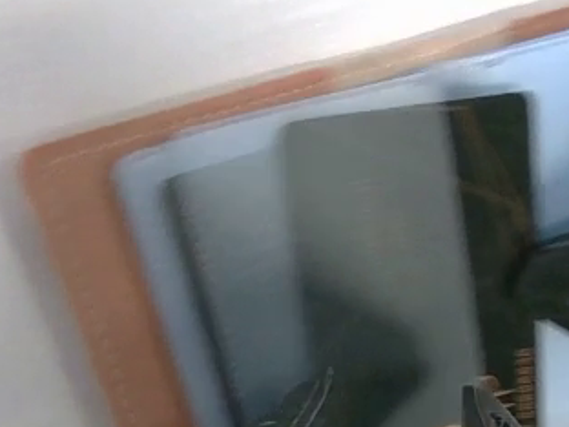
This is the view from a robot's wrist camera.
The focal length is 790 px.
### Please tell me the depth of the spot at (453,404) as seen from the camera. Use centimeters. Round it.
about 16 centimetres

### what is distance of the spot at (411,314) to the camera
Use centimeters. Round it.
about 16 centimetres

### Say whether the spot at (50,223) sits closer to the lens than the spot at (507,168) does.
yes

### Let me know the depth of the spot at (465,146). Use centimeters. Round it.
about 15 centimetres

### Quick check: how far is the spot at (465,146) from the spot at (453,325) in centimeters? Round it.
about 4 centimetres

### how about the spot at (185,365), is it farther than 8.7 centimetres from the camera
yes

